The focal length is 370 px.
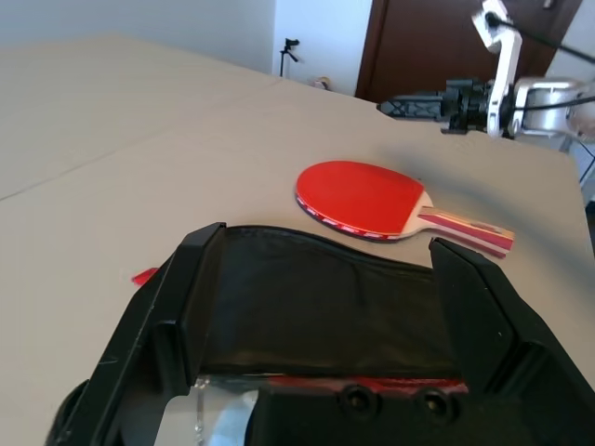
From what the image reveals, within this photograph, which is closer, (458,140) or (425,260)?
(425,260)

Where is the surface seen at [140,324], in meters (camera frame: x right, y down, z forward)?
(-0.032, 0.021, 0.076)

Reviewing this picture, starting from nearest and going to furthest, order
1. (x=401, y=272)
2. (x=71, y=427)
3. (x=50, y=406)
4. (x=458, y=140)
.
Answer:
(x=71, y=427) → (x=50, y=406) → (x=401, y=272) → (x=458, y=140)

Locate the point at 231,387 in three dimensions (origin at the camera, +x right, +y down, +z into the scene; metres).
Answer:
(-0.045, 0.111, 0.248)

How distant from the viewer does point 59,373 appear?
24.6cm

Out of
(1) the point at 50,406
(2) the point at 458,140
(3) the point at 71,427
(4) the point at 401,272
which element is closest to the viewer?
(3) the point at 71,427

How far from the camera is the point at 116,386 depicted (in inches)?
2.48

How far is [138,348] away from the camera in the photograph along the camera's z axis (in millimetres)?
70

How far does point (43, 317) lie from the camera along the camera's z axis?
11.02 inches

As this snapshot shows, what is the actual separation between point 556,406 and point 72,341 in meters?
0.29

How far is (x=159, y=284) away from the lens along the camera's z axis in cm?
8.8

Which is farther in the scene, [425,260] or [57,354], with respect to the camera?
[425,260]

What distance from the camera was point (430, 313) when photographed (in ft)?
1.00

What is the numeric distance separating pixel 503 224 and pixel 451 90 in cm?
17.3

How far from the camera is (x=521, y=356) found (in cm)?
7.9

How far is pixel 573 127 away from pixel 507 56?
9.5cm

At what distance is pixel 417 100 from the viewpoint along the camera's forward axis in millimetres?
442

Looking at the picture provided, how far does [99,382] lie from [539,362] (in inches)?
3.41

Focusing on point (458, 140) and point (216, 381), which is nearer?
point (216, 381)

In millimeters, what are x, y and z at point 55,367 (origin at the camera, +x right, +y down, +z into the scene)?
(-165, 98, 250)

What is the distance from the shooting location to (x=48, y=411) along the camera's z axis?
0.23m

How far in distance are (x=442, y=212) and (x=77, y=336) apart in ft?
1.22

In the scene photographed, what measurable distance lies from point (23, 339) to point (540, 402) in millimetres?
315
